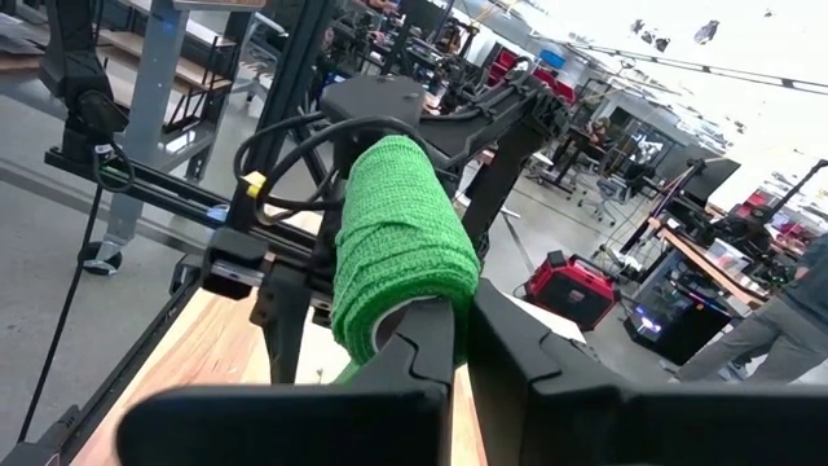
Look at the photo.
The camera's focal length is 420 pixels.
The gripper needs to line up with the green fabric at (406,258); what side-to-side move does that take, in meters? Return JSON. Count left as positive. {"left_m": 0.012}
